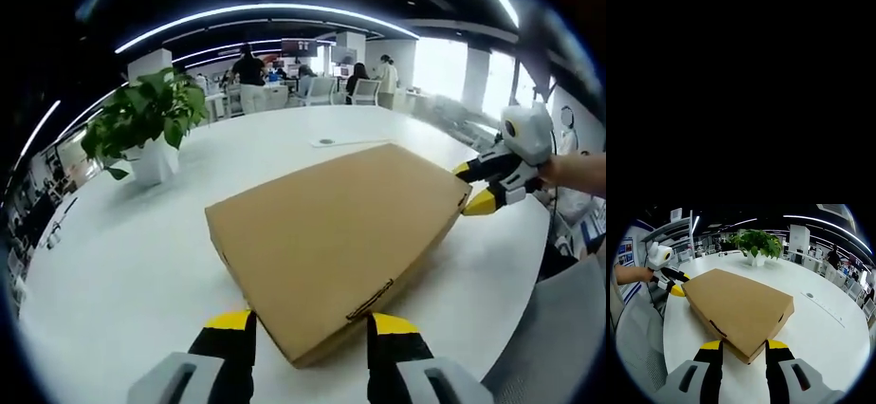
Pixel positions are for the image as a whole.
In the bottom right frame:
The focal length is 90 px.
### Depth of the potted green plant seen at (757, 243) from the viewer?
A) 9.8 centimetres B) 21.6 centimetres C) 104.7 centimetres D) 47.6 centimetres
D)

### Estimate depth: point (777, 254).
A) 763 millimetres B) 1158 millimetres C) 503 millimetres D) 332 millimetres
C)

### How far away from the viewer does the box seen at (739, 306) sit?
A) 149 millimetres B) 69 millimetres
A)

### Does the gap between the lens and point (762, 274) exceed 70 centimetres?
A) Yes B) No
B)

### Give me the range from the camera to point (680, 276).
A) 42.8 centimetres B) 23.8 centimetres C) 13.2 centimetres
B)

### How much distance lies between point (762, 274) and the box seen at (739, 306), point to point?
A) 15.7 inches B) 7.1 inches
A)

